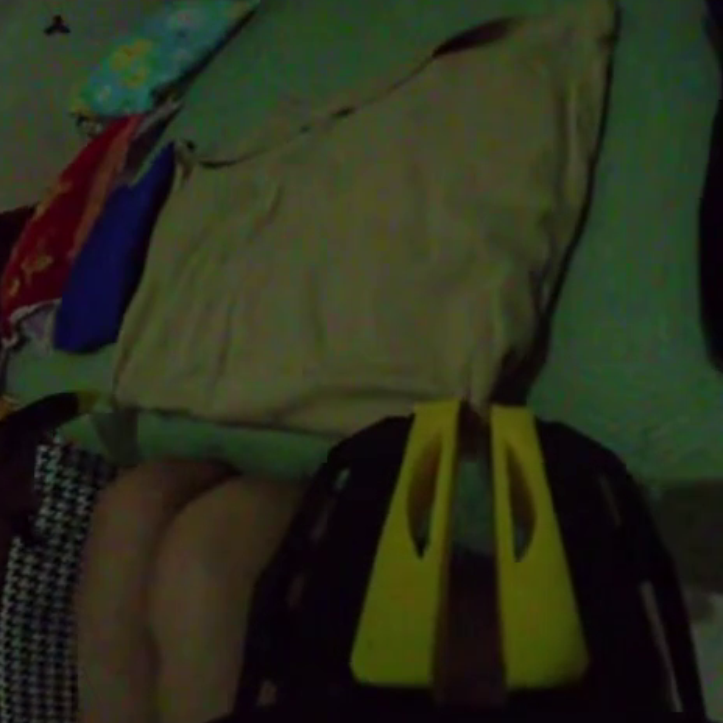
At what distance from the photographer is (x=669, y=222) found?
22.4 cm

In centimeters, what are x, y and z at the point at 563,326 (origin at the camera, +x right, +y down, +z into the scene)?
(12.4, -2.5, 25.4)

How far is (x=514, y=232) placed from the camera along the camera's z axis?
28.9 cm

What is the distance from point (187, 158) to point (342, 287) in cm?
56.0

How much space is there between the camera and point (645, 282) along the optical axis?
0.741ft

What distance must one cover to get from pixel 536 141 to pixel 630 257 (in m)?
0.129

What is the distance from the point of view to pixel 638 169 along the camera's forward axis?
0.247 metres

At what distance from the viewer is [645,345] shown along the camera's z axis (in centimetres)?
21.9

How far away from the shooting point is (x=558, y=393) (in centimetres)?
24.5

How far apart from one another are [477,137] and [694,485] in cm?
31.8

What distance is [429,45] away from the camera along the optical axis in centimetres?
44.9

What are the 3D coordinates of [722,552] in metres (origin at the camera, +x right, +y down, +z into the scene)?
(0.206, 0.108, 0.178)

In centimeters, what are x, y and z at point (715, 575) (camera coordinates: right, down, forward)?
(20.7, 12.6, 18.1)

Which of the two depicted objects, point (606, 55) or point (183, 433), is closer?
point (606, 55)

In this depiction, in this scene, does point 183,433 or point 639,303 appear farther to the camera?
point 183,433

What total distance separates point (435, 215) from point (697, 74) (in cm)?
24.3

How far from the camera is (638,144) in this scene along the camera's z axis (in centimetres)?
25.2

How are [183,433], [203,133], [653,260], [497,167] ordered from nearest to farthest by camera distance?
[653,260], [497,167], [183,433], [203,133]

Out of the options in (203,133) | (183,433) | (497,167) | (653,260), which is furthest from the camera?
(203,133)

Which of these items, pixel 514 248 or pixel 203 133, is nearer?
pixel 514 248

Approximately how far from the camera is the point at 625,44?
286 mm

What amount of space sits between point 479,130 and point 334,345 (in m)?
0.223
